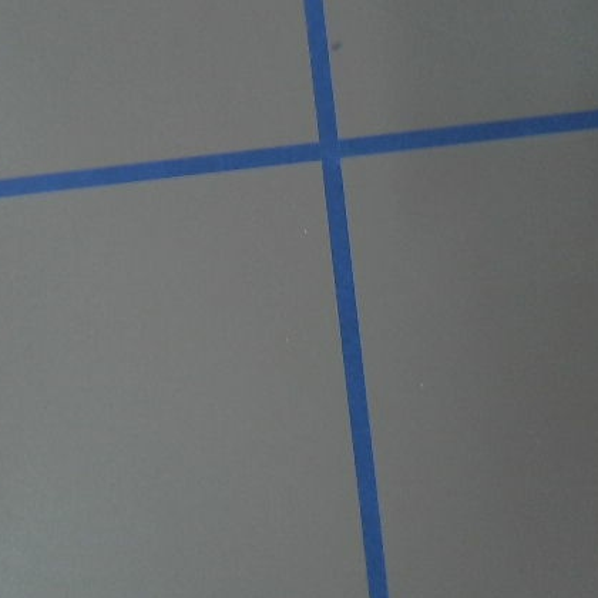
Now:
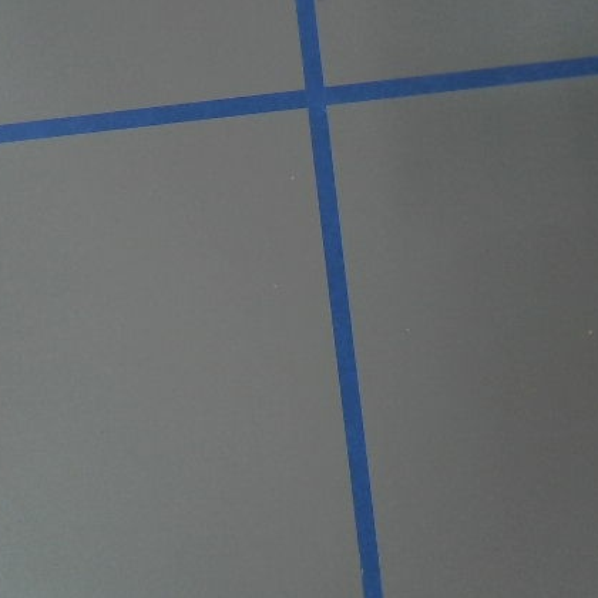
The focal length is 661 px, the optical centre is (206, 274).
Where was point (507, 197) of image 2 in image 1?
[526, 251]
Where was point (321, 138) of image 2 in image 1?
[335, 191]
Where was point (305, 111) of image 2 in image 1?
[319, 163]
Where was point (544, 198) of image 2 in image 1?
[564, 252]
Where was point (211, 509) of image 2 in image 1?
[224, 565]
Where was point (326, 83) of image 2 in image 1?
[340, 135]
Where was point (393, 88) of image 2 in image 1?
[409, 140]
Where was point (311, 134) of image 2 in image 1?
[325, 187]
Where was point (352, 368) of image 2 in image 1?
[367, 424]
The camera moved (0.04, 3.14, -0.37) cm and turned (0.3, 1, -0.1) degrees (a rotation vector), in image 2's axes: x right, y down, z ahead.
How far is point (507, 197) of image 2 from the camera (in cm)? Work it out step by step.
Same point in image 1: (526, 251)
Lens distortion: small
Without the rotation = (526, 251) rotated by (-0.3, -1, 0.1) degrees = (512, 255)
Shift in y = 255 - 197 = 58 px
Pixels from centre = 255 - 274 = -19 px
Depth = (focal length * move down - pixels from centre * move ahead) / shift = (661 * 3.14 - (-19) * (-0.37)) / 58 = (2075.54 - 7.03) / 58 = 2068.51 / 58 = 35.7 cm
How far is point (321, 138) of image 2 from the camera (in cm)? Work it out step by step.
Same point in image 1: (335, 191)
Lens distortion: small
Without the rotation = (335, 191) rotated by (-0.3, -1, 0.1) degrees = (323, 195)
Shift in y = 195 - 138 = 57 px
Pixels from centre = 195 - 274 = -79 px
Depth = (focal length * move down - pixels from centre * move ahead) / shift = (661 * 3.14 - (-79) * (-0.37)) / 57 = (2075.54 - 29.23) / 57 = 2046.31 / 57 = 35.9 cm
